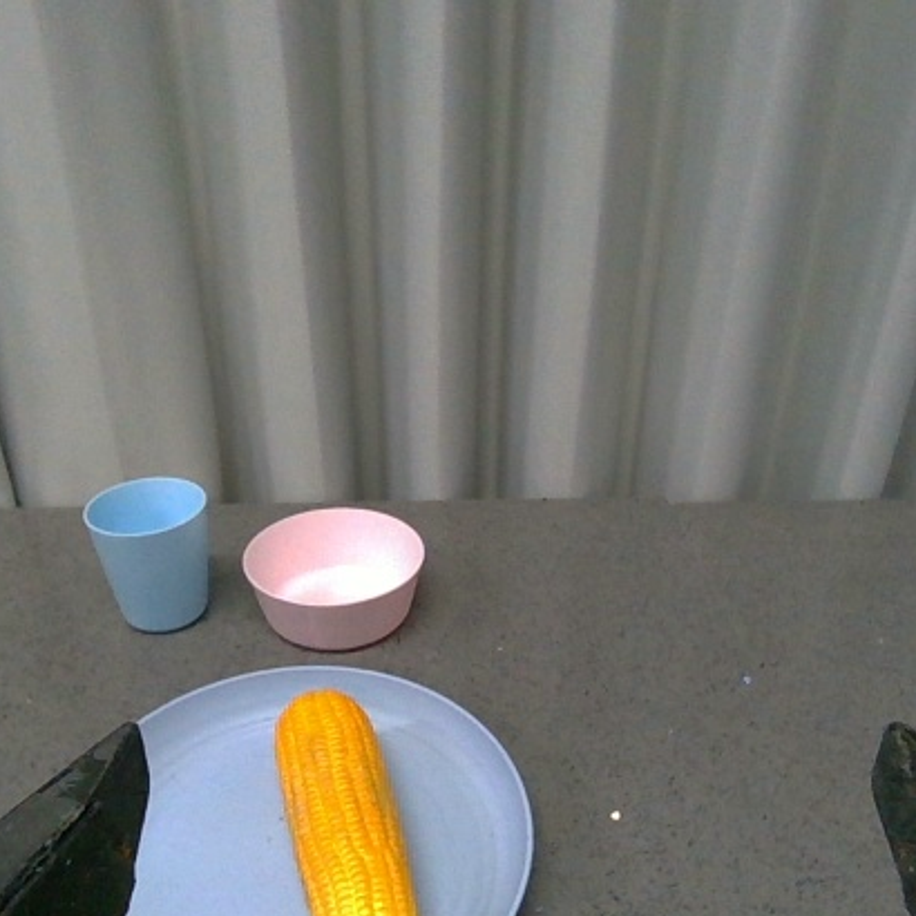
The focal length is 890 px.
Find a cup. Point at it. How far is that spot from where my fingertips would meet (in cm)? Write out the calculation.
Where the fingertips would meet: at (488, 746), depth ≈ 10.0 cm
Cup: at (166, 581), depth ≈ 56.6 cm
Ahead = object depth - fingertip depth = 56.6 - 10.0 = 46.6 cm
Right of the fingertips ≈ -16.8 cm
Down from the fingertips ≈ 0.0 cm
Distance = √(ahead² + right² + down²) = √(46.6² + (-16.8)² + 0.0²) = 49.5 cm
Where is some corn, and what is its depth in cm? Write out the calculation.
Pixel: (340, 805)
Edge pixels: (295, 855), (401, 830)
Apparent size = √((401 - 295)² + (855 - 830)²) = 109 px
Real size ≈ 4.7 cm
Distance = focal length × real size / apparent size = 890 × 4.7 / 109 = 38.4 cm
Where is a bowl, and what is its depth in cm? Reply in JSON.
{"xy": [331, 570], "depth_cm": 63.8}
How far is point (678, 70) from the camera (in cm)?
61.7
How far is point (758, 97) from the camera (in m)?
0.60
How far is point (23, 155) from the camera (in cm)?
59.8
